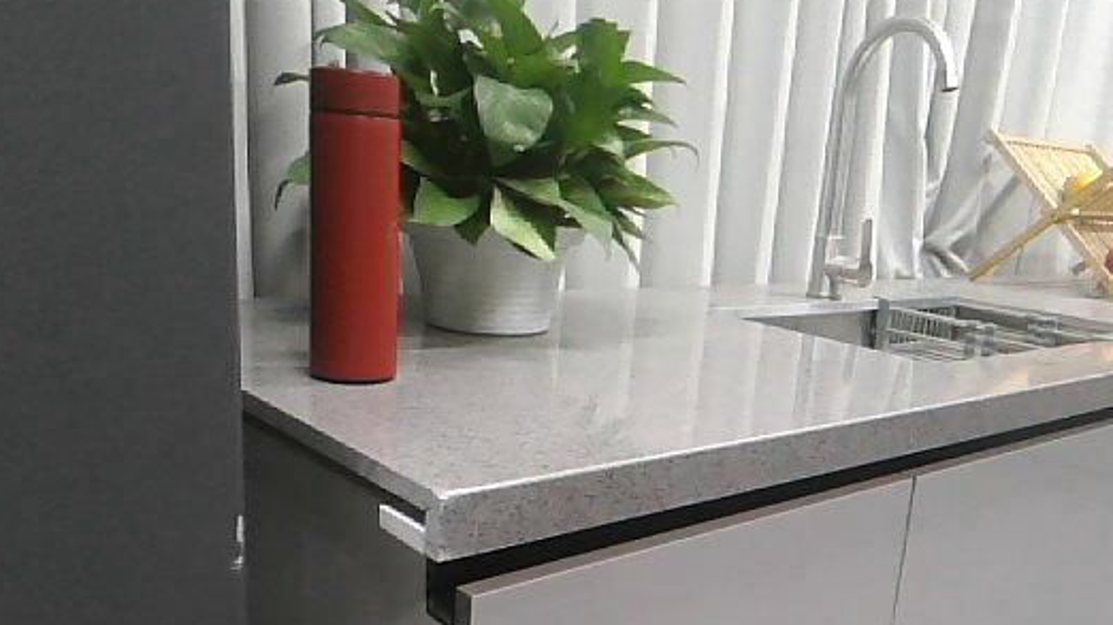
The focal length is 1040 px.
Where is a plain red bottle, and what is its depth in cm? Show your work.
Position in the image: (357, 227)
Endpoints: (353, 69), (353, 382)
Size in the image = 382 - 69 = 313 px
Physical size ≈ 24.3 cm
Depth = focal length * physical size / size in the image = 1040 * 24.3 / 313 = 80.7 cm
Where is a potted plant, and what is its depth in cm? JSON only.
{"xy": [493, 154], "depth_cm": 100.1}
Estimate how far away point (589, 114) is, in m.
1.082
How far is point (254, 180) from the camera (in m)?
1.190
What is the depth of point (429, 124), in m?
1.029
